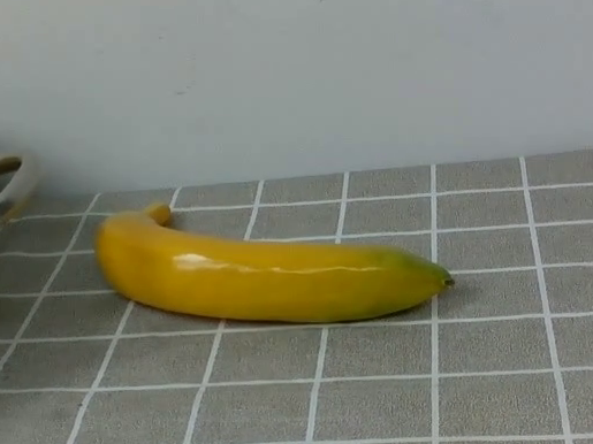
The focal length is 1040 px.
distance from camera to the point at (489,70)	58.7cm.
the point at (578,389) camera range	40.7cm.
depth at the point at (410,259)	46.7cm.
